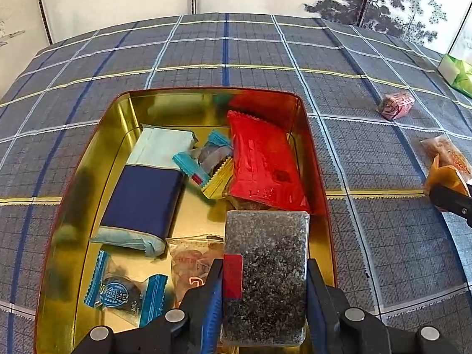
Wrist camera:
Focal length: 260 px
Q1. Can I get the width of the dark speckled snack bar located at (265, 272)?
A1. 33 millimetres.

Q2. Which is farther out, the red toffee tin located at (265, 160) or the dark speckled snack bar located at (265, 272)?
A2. The red toffee tin.

